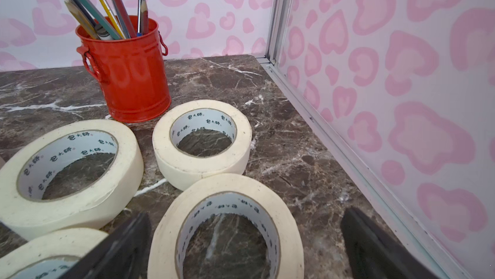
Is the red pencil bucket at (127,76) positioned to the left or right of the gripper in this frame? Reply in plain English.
For the red pencil bucket at (127,76), it's left.
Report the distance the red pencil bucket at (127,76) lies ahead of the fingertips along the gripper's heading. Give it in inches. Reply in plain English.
Roughly 7.0 in.
